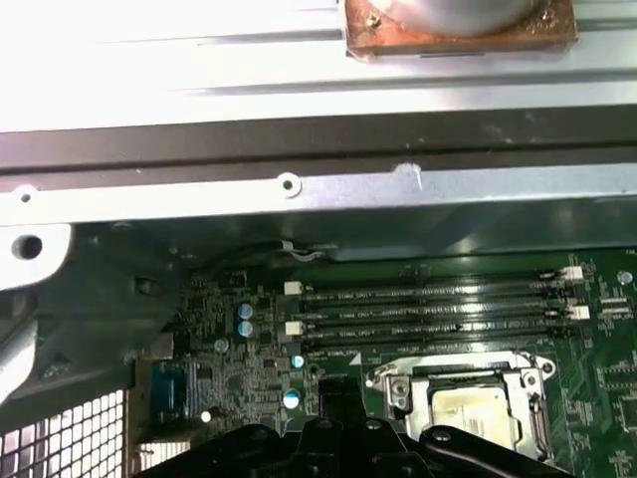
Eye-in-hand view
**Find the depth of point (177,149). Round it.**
It's about 8 centimetres away.

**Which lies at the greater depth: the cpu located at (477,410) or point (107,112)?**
Looks like point (107,112).

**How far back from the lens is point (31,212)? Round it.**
Close to 8 centimetres.

